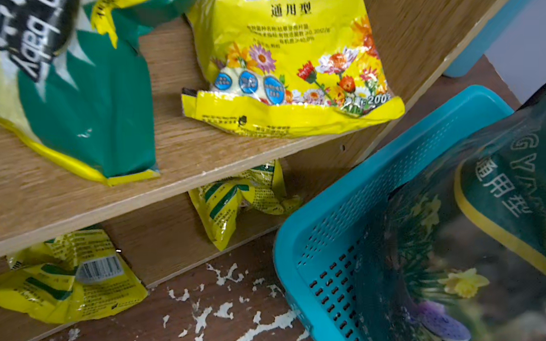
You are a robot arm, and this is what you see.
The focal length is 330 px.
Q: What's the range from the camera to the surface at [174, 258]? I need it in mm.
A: 279 mm
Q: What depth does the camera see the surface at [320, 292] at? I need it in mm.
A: 323 mm
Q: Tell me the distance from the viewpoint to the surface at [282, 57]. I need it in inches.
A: 6.7 in
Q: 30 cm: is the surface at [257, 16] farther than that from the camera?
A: no
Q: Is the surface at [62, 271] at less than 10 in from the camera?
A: yes
